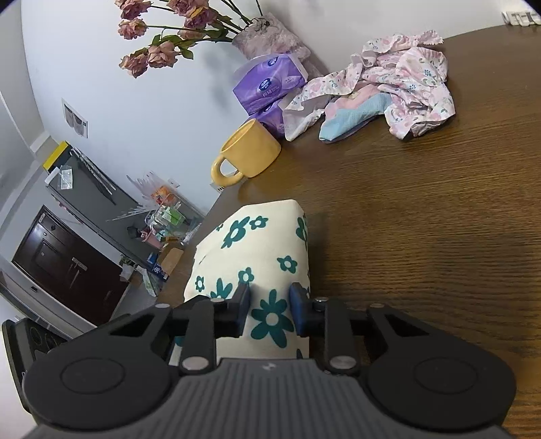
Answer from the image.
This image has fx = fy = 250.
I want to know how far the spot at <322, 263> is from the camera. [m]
0.22 metres
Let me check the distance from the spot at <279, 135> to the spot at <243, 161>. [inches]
4 inches
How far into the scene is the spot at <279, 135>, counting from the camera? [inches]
19 inches
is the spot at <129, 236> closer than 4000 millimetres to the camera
Yep
